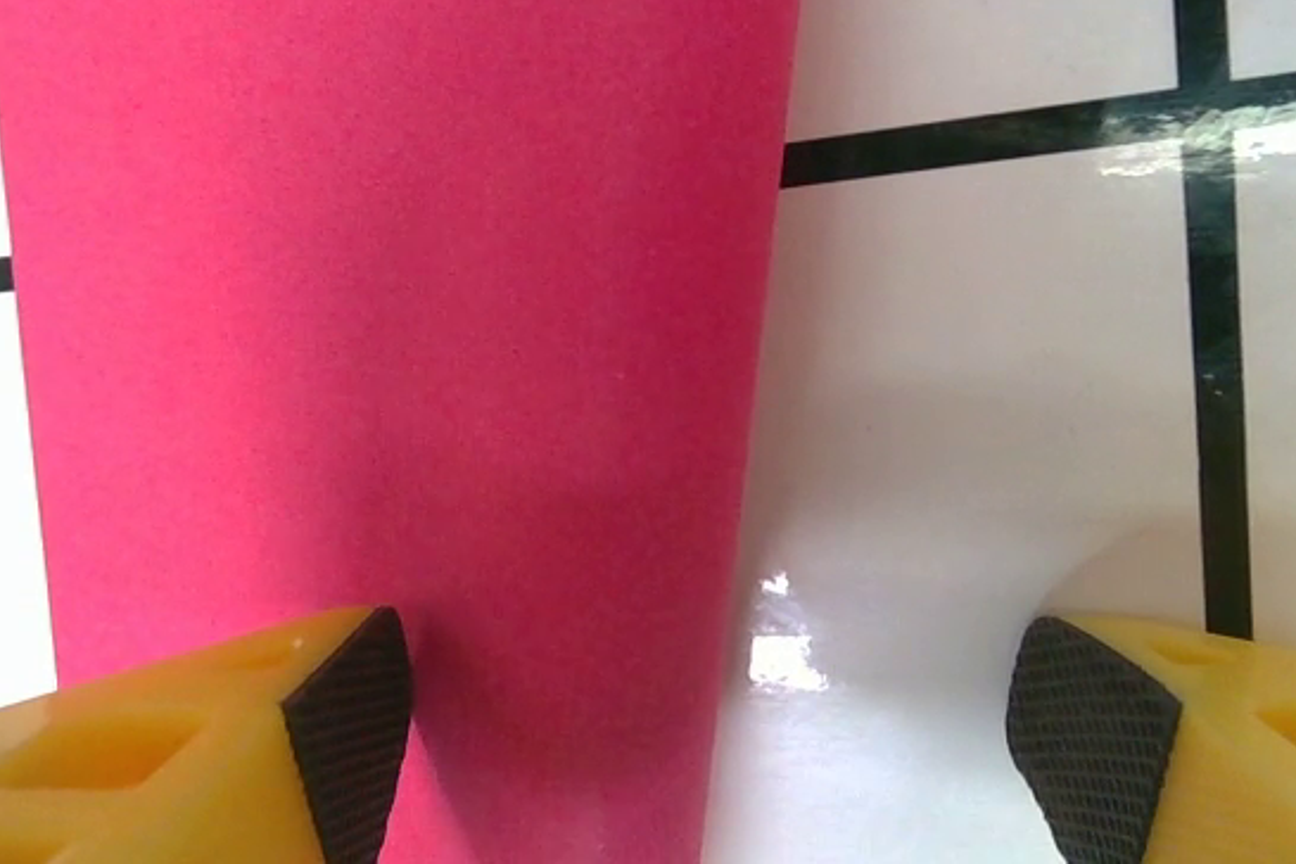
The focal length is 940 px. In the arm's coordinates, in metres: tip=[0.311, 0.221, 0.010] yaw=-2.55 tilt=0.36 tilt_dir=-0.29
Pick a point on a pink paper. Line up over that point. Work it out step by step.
Pink paper: at (395, 74)
Where the gripper would land: (722, 650)
Gap right in the image: about -0.028 m
Gap up in the image: about 0.056 m
Image right, in the arm's axes = (cos(yaw), sin(yaw)) = (cos(-2.55), sin(-2.55)) = (-0.830, -0.558)
Image up, in the arm's axes = (-sin(yaw), cos(yaw)) = (0.558, -0.830)
Move = gap right * image right + gap up * image up = -0.028 * (-0.830, -0.558) + 0.056 * (0.558, -0.830) = (0.054, -0.031) m
Goal = tip + move = (0.311, 0.221) + (0.054, -0.031) = (0.365, 0.190) m
Length of the move = sqrt(0.054^2 + (-0.031)^2) = 0.062 m
Lined up already (within 0.02 m)? 0.062 >= 0.02, so no
